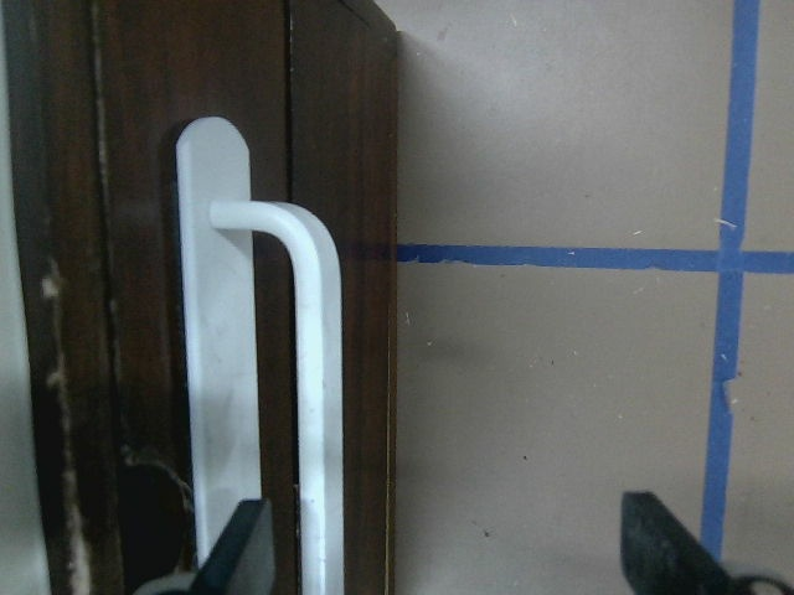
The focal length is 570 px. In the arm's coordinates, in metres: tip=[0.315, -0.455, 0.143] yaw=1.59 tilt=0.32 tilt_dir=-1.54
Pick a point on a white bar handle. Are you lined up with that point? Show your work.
White bar handle: pixel (216, 207)
Going straight down, the gripper lands at: (512, 384)
Error right in the image ~ -0.052 m
Error up in the image ~ 0.084 m
Image right, in the arm's axes = (cos(yaw), sin(yaw)) = (cos(1.59), sin(1.59)) = (-0.019, 1.000)
Image up, in the arm's axes = (-sin(yaw), cos(yaw)) = (-1.000, -0.019)
Move = error right * image right + error up * image up = -0.052 * (-0.019, 1.000) + 0.084 * (-1.000, -0.019) = (-0.083, -0.054) m
New position = tip + move = (0.315, -0.455) + (-0.083, -0.054) = (0.232, -0.509) m
Length of the move = sqrt((-0.083)**2 + (-0.054)**2) = 0.099 m
Lined up (within 0.02 m)? 0.099 >= 0.02, so no
